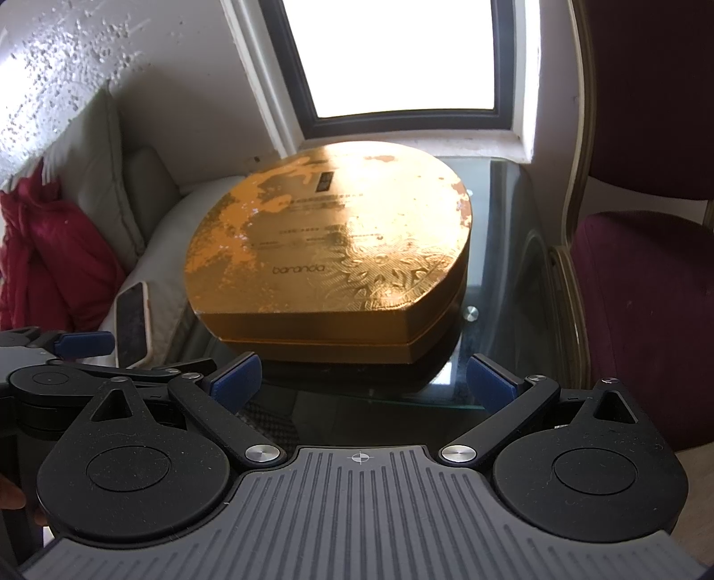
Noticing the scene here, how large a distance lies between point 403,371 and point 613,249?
1.190 ft

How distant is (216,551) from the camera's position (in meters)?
0.03

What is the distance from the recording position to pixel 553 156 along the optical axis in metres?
0.52

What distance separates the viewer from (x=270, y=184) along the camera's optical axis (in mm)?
463

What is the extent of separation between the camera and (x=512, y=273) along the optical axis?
1.413 ft

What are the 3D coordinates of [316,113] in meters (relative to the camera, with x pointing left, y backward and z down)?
(0.116, -0.699, -0.397)

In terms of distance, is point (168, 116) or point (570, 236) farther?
point (168, 116)

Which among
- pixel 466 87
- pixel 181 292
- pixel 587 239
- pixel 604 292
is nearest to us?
pixel 604 292

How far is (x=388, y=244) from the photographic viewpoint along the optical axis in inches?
13.44

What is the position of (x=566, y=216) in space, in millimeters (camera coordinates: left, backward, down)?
(-341, -487, -117)

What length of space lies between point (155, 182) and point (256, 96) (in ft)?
1.21

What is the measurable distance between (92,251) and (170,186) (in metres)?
0.28

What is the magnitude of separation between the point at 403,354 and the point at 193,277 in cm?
26.2

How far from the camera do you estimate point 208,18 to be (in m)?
0.41

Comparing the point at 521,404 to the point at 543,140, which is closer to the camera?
the point at 521,404

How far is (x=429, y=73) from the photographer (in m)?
0.59

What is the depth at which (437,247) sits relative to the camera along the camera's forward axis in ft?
1.07

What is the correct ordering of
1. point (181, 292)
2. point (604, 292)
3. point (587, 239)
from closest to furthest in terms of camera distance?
point (604, 292), point (587, 239), point (181, 292)

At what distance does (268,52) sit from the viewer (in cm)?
54.4

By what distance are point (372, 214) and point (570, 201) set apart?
0.35 m

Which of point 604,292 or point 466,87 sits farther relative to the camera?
point 466,87

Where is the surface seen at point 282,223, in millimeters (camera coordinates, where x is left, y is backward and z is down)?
(103, -396, -75)

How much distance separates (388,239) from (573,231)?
36.1 centimetres
